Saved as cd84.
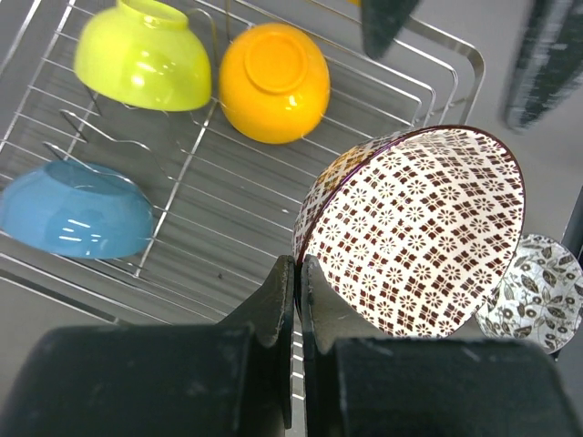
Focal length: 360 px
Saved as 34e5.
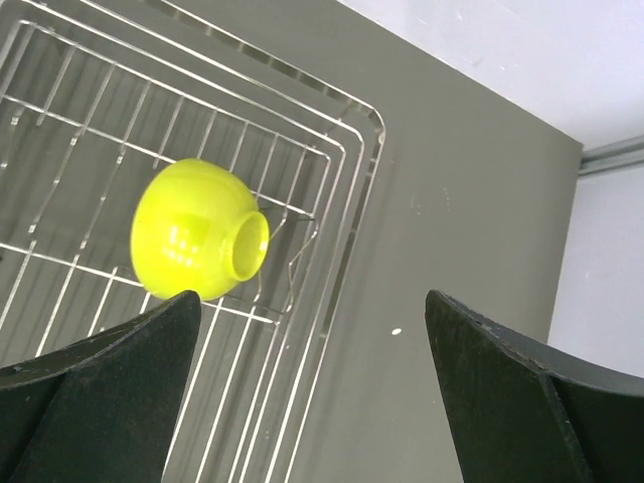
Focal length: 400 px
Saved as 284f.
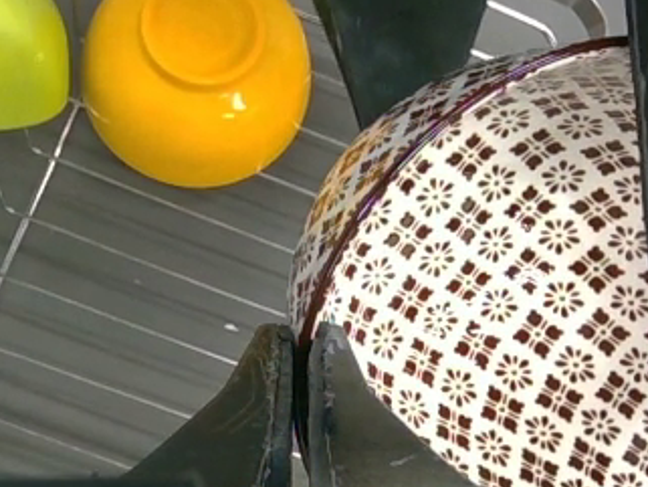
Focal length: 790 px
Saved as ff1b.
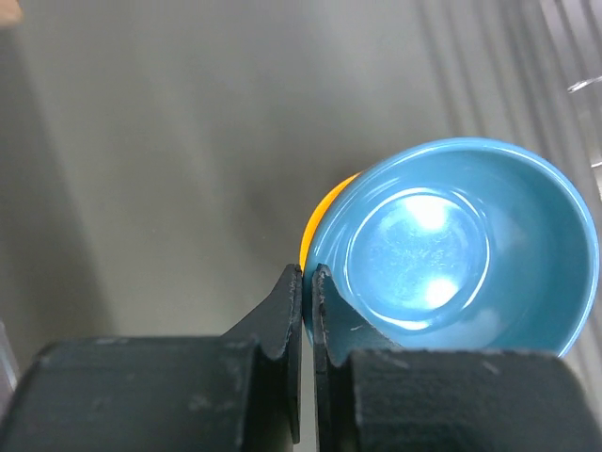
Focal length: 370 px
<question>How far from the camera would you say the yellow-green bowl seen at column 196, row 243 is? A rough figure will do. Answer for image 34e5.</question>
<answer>27 cm</answer>
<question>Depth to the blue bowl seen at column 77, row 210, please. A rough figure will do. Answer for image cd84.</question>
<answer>27 cm</answer>
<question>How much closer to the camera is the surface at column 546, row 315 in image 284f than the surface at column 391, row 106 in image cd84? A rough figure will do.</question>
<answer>20 cm</answer>
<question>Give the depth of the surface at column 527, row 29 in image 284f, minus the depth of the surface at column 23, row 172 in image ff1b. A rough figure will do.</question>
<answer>16 cm</answer>
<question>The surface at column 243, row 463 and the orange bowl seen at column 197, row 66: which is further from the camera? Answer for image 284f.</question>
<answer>the orange bowl seen at column 197, row 66</answer>
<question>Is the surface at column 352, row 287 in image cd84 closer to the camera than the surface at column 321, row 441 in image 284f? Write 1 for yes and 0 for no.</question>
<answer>0</answer>
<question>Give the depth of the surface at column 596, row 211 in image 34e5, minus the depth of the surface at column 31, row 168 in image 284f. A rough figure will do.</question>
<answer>18 cm</answer>
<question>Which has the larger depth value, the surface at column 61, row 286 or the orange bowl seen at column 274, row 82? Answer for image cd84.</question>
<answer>the surface at column 61, row 286</answer>
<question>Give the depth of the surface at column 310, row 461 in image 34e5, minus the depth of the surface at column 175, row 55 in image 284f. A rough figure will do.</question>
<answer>7 cm</answer>
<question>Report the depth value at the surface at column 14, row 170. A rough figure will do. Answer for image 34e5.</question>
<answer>32 cm</answer>
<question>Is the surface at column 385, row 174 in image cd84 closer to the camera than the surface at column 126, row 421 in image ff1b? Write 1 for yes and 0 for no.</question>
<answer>0</answer>
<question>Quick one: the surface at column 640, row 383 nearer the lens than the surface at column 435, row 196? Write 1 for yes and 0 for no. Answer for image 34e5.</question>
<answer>1</answer>
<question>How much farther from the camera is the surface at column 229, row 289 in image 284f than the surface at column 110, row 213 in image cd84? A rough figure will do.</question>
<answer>12 cm</answer>
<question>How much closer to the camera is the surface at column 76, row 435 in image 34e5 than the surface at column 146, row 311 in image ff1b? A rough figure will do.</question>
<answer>22 cm</answer>
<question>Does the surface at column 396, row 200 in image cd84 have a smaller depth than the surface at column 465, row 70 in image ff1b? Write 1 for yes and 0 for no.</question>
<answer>1</answer>
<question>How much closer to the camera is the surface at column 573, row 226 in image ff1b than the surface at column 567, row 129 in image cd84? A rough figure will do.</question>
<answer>26 cm</answer>
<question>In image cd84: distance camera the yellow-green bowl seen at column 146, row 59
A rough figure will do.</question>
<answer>27 cm</answer>
